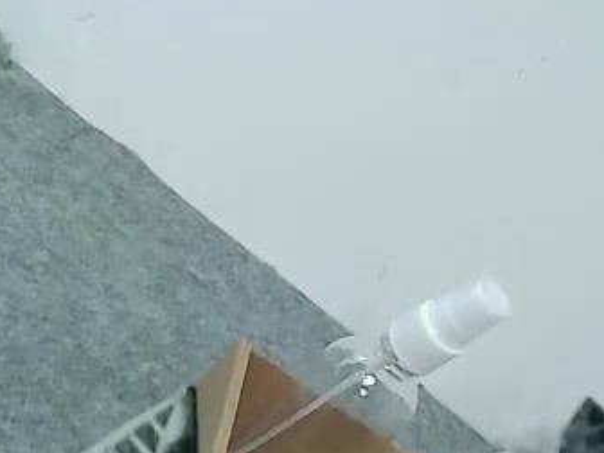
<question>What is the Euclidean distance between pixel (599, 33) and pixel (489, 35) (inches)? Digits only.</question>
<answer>2.5</answer>
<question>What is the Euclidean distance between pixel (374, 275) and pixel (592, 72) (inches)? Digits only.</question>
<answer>7.8</answer>
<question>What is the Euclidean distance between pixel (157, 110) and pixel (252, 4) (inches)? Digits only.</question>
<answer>4.0</answer>
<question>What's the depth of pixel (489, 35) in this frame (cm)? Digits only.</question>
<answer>51.1</answer>
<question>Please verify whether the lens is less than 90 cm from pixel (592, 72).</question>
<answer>yes</answer>
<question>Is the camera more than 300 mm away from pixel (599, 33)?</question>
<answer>yes</answer>
